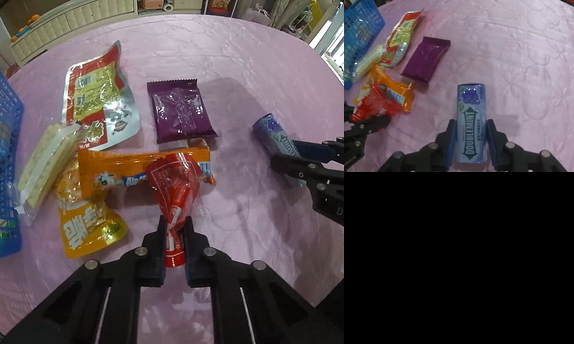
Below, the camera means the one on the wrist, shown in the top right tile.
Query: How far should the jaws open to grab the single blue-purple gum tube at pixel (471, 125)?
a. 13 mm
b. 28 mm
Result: b
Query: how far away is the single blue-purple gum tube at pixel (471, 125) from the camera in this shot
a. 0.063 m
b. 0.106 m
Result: b
